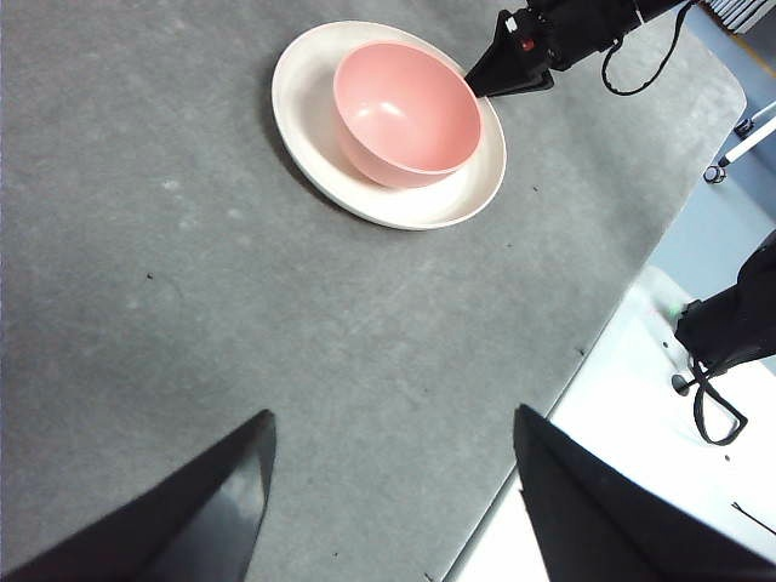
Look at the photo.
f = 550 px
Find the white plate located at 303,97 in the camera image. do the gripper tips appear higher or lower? lower
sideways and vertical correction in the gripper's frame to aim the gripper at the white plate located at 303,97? left 7.5 cm, up 6.2 cm
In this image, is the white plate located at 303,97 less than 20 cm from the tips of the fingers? no
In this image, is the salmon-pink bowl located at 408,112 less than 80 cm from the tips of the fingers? yes
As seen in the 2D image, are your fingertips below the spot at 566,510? no
